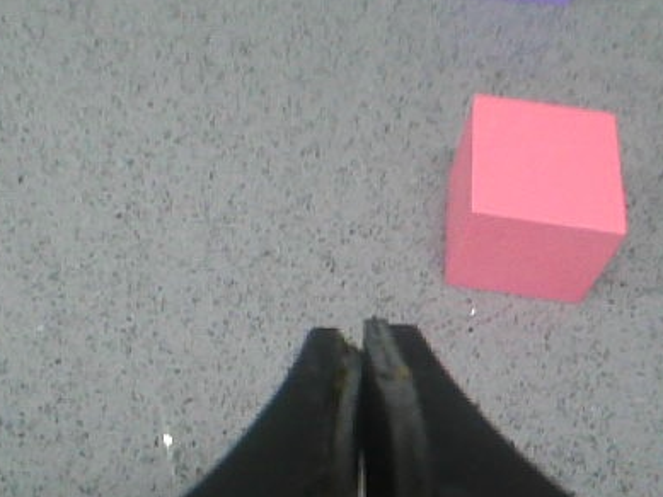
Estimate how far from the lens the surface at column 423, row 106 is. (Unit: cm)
The surface at column 423, row 106 sits about 41.5 cm away.

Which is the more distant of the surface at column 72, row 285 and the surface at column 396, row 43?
The surface at column 396, row 43 is more distant.

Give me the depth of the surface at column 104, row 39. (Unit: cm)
42.3 cm or so.

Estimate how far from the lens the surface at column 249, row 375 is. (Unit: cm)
About 33.8 cm.

